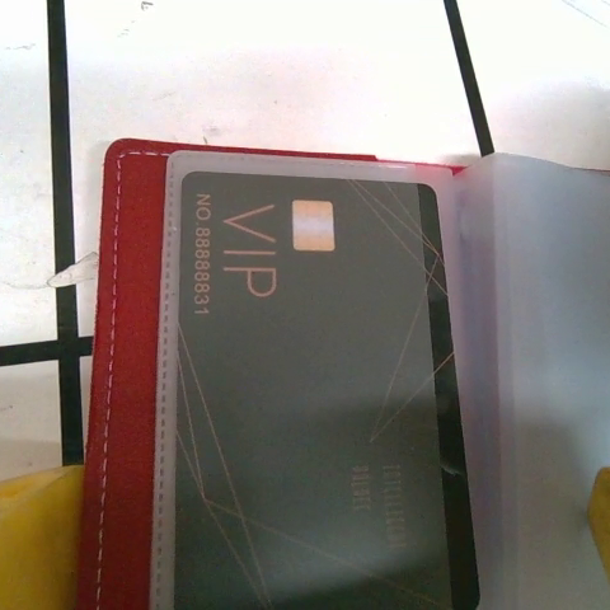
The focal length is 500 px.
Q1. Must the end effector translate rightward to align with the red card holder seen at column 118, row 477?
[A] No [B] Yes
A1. [A]

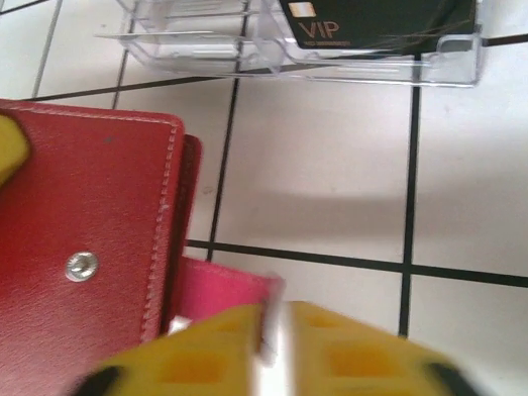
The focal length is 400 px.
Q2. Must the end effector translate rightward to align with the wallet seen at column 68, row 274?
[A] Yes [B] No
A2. [B]

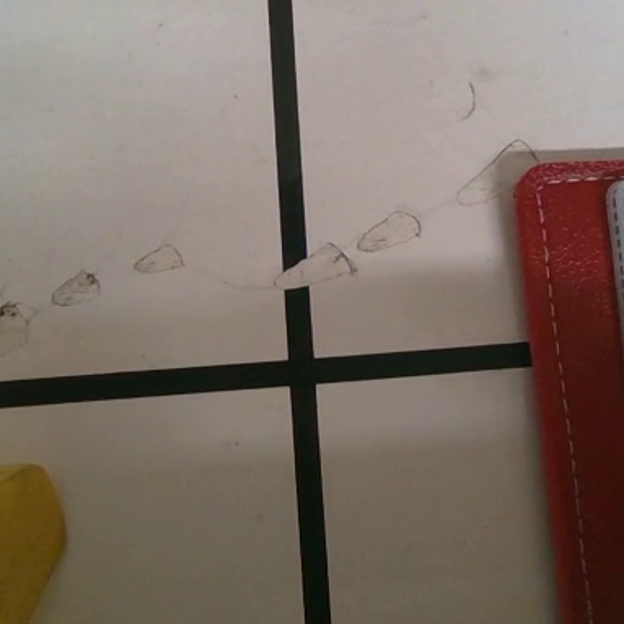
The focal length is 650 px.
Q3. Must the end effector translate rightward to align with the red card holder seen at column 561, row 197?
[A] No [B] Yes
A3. [B]

